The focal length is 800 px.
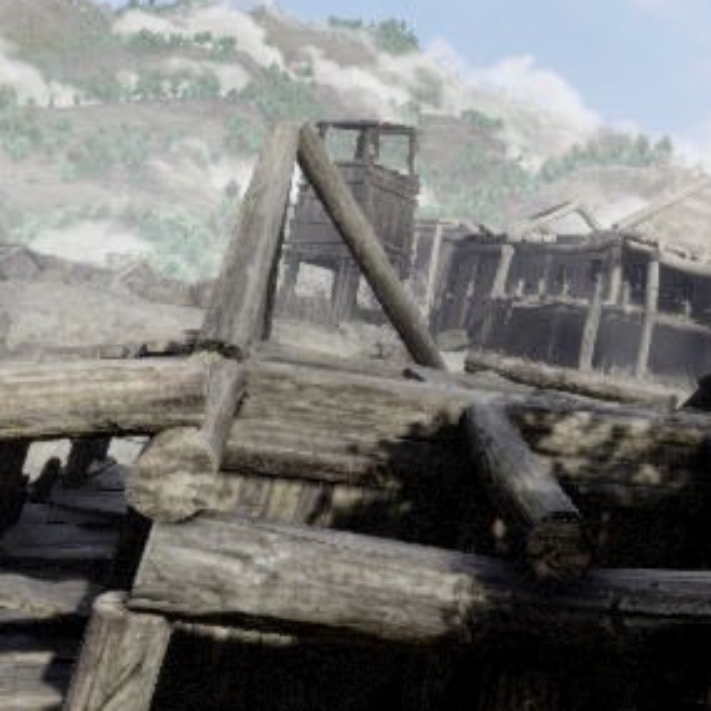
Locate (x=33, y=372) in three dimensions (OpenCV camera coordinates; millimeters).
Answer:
(-1675, 89, 4685)

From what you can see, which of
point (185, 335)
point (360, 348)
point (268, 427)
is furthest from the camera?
point (360, 348)

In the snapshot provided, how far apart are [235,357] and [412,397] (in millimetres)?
1589

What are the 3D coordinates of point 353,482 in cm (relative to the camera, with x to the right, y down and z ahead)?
(2, 104, 668)

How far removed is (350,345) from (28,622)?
16991 mm

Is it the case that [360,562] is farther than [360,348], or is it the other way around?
[360,348]

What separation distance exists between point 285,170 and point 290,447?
465cm

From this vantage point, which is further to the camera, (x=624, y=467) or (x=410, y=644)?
(x=624, y=467)

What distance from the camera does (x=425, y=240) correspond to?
2231 inches

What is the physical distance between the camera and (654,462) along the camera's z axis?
271 inches

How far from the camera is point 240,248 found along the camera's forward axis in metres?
8.41

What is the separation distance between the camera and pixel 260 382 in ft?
21.9

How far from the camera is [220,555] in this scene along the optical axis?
445cm

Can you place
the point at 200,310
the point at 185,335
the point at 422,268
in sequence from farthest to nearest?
the point at 422,268 → the point at 200,310 → the point at 185,335

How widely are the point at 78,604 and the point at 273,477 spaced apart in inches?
139

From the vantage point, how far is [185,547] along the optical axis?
4.44 metres

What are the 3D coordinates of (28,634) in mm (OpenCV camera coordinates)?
(-3128, 2759, 8670)

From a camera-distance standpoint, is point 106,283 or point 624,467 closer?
point 624,467

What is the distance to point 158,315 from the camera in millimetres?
27426

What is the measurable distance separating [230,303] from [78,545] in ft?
19.0

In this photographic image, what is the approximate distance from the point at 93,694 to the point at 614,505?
432 centimetres

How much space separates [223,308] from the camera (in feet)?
24.6

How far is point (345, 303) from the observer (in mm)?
31429
